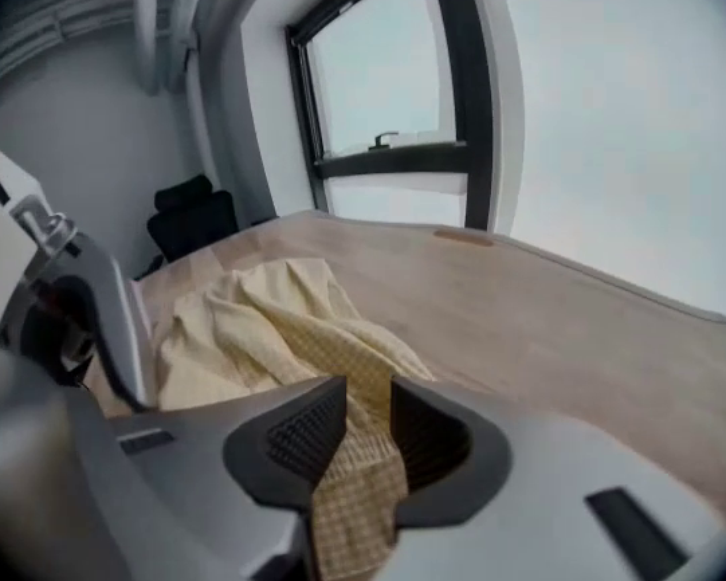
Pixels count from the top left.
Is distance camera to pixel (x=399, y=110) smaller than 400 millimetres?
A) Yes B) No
B) No

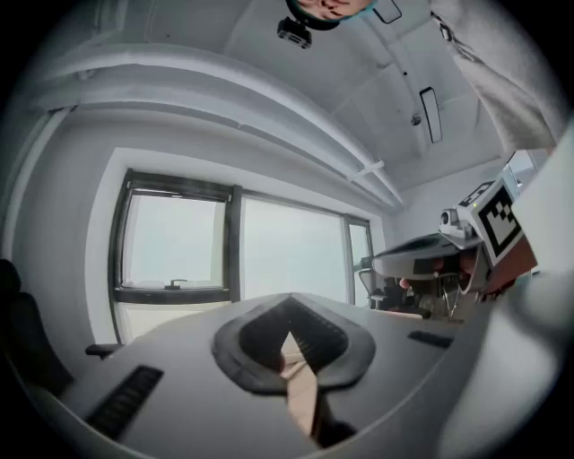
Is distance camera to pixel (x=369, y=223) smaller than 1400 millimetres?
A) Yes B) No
B) No

